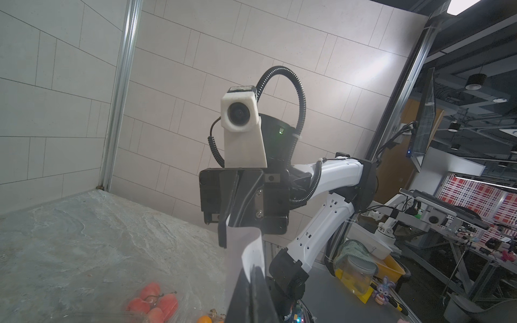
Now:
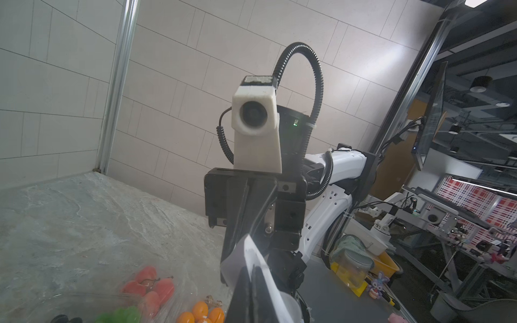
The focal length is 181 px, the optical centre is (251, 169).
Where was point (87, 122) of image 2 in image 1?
[90, 142]
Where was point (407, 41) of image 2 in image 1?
[395, 48]
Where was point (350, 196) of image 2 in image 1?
[350, 204]
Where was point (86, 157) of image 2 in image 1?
[89, 176]
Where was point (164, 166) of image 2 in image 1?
[165, 180]
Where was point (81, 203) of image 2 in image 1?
[85, 221]
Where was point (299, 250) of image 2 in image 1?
[299, 259]
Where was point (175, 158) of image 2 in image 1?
[176, 172]
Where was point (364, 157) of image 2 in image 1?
[360, 165]
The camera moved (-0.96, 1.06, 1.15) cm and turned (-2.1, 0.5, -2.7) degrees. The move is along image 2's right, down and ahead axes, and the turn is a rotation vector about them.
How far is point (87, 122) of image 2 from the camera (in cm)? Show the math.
Same point in image 1: (90, 142)
Lens distortion: small
Corrected for the turn = (90, 142) rotated by (2.1, -0.5, 2.7) degrees = (88, 127)
Disparity in y = 127 - 122 = 5 px, too small to triangulate
Depth ~ 62.5 cm
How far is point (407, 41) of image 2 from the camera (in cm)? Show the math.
Same point in image 1: (395, 48)
Lens distortion: small, but non-square pixels can throw off triangulation
Depth ~ 58.7 cm
